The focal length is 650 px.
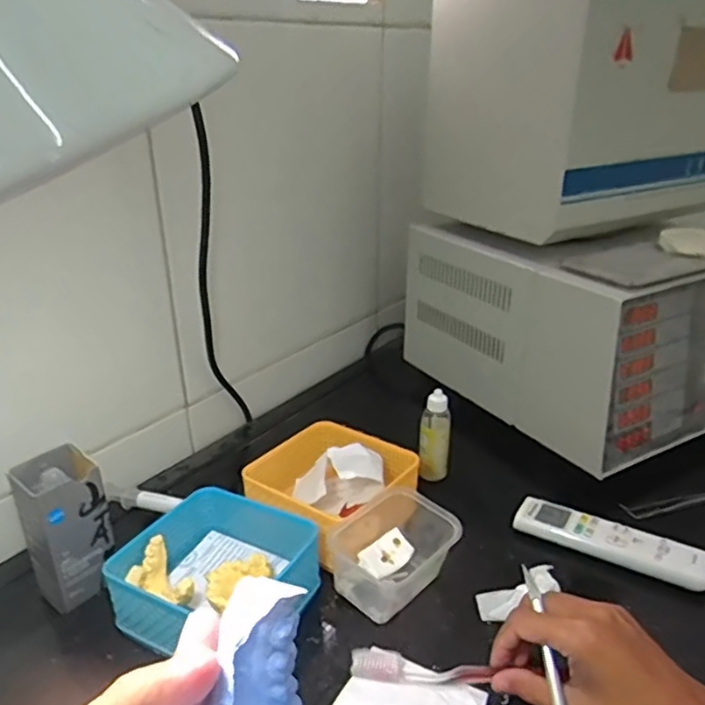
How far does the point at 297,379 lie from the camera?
1.04 metres

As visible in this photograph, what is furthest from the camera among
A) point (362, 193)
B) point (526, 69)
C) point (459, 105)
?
point (362, 193)

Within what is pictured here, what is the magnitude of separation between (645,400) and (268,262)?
1.817 feet

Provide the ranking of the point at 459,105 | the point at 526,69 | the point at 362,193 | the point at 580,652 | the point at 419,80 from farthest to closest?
1. the point at 362,193
2. the point at 419,80
3. the point at 459,105
4. the point at 526,69
5. the point at 580,652

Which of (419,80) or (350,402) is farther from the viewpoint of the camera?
(350,402)

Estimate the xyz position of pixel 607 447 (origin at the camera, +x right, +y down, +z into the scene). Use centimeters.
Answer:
(26.7, 10.1, 67.5)

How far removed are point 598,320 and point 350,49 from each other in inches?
18.16

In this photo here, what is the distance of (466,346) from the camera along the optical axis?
0.82 meters

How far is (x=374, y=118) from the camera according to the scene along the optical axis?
0.91m

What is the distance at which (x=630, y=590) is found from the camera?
59.4cm

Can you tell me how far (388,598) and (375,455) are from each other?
142mm

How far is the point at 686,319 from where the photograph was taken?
2.312ft

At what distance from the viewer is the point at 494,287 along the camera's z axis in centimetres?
76.3

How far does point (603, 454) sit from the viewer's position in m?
0.68

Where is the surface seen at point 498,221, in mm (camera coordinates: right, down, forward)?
(166, -148, 756)

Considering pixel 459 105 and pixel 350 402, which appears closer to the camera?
pixel 459 105

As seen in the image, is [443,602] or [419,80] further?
[419,80]

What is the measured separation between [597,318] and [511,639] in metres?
0.35

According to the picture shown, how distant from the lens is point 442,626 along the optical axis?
0.51m

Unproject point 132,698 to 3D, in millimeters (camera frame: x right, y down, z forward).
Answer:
(-54, 85, 153)

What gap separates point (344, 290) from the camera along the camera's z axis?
3.364 feet

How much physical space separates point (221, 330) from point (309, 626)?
0.56 metres

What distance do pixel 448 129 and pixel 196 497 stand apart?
1.588 feet
